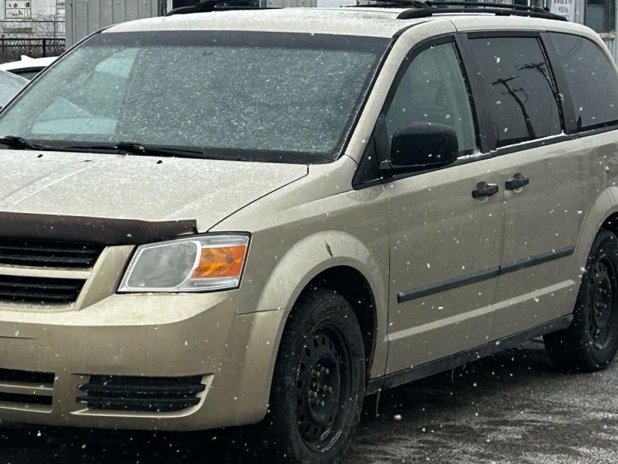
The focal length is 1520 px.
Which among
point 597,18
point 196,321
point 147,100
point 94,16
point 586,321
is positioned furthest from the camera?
point 597,18

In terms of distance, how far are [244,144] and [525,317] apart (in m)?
1.85

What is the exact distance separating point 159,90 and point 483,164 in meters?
1.41

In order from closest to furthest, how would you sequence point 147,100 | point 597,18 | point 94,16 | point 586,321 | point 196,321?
point 196,321, point 147,100, point 586,321, point 94,16, point 597,18

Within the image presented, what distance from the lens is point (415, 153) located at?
5711 mm

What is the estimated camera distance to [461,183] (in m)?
6.23

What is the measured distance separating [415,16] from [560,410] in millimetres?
1838

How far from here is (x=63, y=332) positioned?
485cm

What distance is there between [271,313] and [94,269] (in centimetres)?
61

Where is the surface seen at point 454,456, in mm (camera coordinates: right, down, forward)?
(551, 852, 5808)

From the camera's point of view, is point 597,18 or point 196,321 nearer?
point 196,321

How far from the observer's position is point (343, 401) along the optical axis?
554 centimetres

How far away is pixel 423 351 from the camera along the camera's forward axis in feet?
20.0

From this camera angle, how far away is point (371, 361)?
5.75 meters

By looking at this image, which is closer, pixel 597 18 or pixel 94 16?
pixel 94 16

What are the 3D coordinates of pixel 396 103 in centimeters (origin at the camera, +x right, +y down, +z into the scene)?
(34, -51, 601)

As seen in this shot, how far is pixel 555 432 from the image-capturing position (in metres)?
6.28

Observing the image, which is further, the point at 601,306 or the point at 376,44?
the point at 601,306

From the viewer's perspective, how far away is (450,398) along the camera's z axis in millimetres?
6934

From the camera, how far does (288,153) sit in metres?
5.59

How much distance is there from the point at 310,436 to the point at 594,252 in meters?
2.63

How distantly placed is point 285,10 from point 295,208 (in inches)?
65.6

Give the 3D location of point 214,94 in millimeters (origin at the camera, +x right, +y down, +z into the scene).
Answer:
(-370, -539, 5971)
